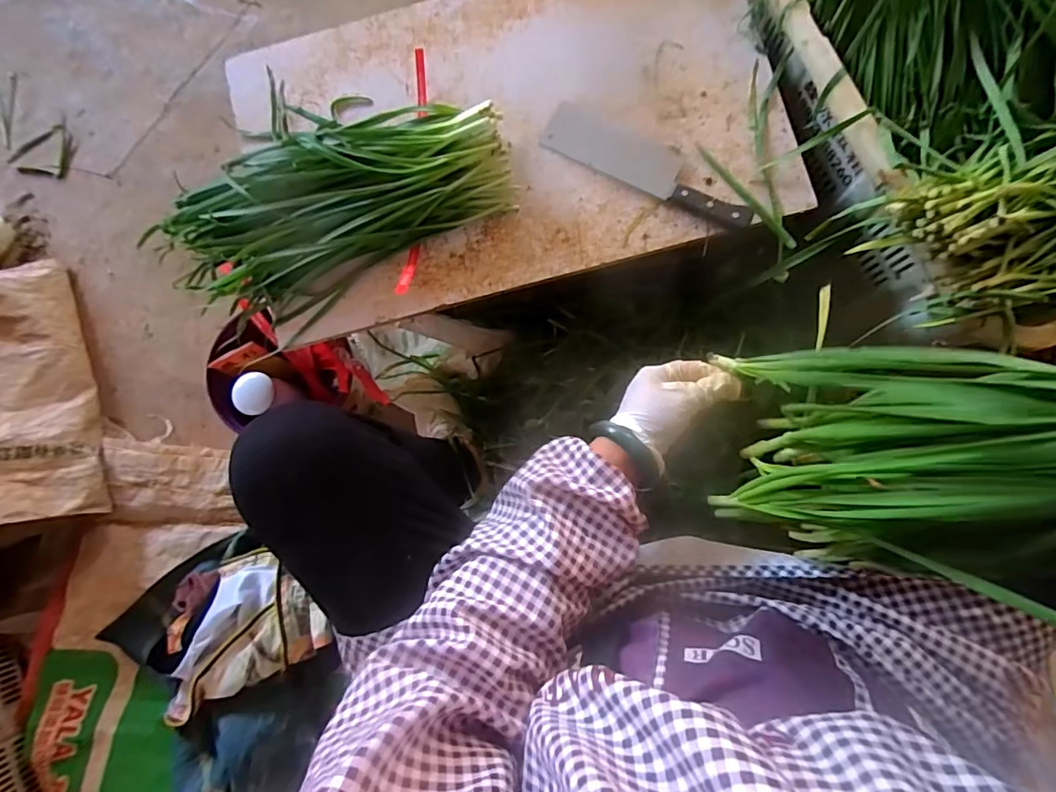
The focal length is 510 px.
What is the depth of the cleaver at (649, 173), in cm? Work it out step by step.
Opposite edges: (548, 120), (757, 217)
Physical span ≈ 27.8 cm
Span in pixels = √((757 - 548)² + (217 - 120)²) = 230 px
Depth = focal length × physical span / span in pixels = 510 × 27.8 / 230 = 61.6 cm
